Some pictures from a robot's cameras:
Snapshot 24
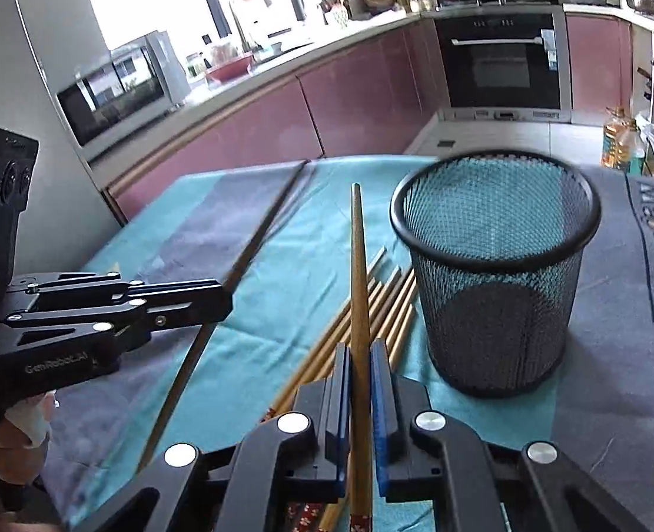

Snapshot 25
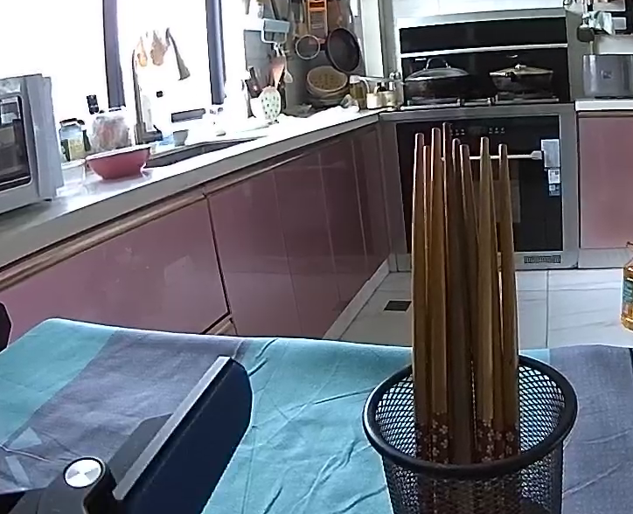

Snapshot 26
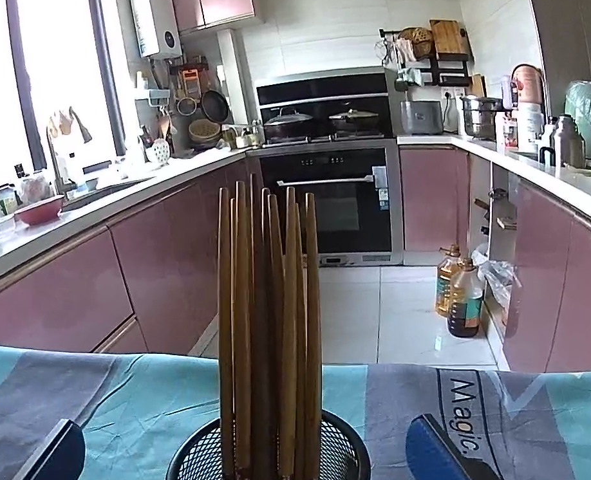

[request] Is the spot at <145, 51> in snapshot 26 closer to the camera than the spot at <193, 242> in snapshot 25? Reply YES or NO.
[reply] NO.
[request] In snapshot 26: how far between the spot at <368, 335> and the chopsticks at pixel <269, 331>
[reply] 159 centimetres.
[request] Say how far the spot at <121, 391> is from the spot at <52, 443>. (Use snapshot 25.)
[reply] 8 centimetres.
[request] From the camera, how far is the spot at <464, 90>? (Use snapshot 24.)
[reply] 201 centimetres.
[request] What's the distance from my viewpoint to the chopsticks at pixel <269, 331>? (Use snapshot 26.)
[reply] 18 centimetres.
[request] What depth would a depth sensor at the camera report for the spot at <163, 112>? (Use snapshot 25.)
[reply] 178 centimetres.
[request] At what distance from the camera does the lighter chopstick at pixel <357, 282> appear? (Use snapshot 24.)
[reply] 14 centimetres.
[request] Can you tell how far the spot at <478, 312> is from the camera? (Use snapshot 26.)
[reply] 157 centimetres.
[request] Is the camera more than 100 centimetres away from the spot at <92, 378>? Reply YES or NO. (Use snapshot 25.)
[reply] NO.
